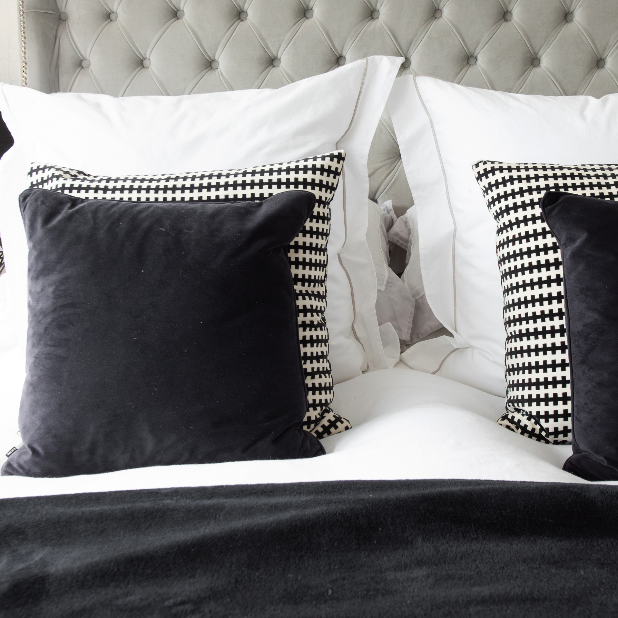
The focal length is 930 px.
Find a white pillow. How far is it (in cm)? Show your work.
Pixel: (204, 148)
Endpoints: (1, 160), (365, 181)
Apparent size = sqrt((365 - 1)**2 + (181 - 160)**2) = 365 px
True size ~ 67.3 cm
Depth = focal length * true size / apparent size = 930 * 67.3 / 365 = 171.5 cm
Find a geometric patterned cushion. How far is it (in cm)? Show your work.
Pixel: (299, 247)
Endpoints: (31, 164), (349, 423)
Apparent size = sqrt((349 - 31)**2 + (423 - 164)**2) = 410 px
True size ~ 65.8 cm
Depth = focal length * true size / apparent size = 930 * 65.8 / 410 = 149.3 cm
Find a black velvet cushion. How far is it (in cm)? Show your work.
Pixel: (159, 334)
Endpoints: (24, 394), (289, 278)
Apparent size = sqrt((289 - 24)**2 + (394 - 278)**2) = 289 px
True size ~ 40.5 cm
Depth = focal length * true size / apparent size = 930 * 40.5 / 289 = 130.3 cm
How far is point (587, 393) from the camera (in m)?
1.306
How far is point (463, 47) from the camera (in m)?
2.112
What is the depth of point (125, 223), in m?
1.348
